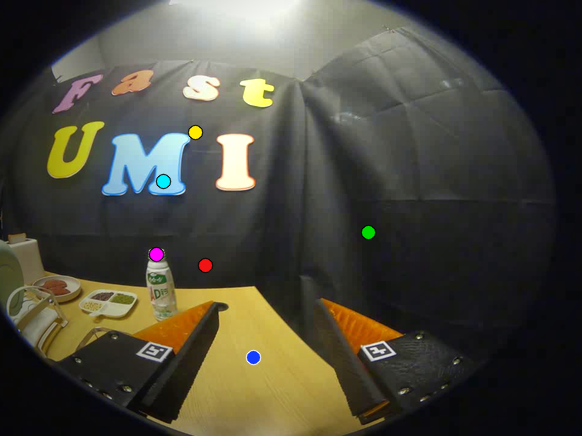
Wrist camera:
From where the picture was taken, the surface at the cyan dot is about 669 millimeters away.
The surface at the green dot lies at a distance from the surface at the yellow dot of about 866 millimeters.
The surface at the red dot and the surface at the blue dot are 566 millimeters apart.
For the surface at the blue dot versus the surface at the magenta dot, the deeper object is the surface at the magenta dot.
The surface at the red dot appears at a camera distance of 720 millimeters.
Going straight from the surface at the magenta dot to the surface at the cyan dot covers 473 millimeters.
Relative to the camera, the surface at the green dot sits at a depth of 649 millimeters.
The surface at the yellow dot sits 754 millimeters from the camera.
